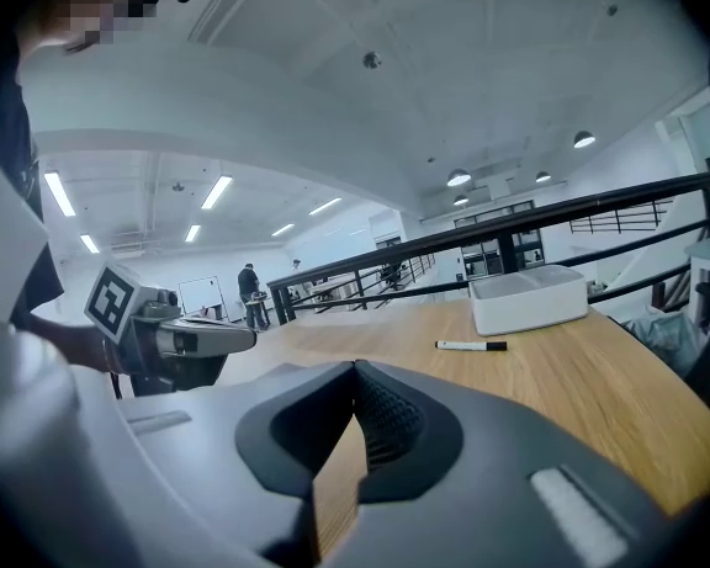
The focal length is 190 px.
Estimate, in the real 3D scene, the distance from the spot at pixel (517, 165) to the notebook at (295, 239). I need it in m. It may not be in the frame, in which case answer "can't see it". can't see it
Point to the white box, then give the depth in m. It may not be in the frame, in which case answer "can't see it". (529, 300), 0.30 m
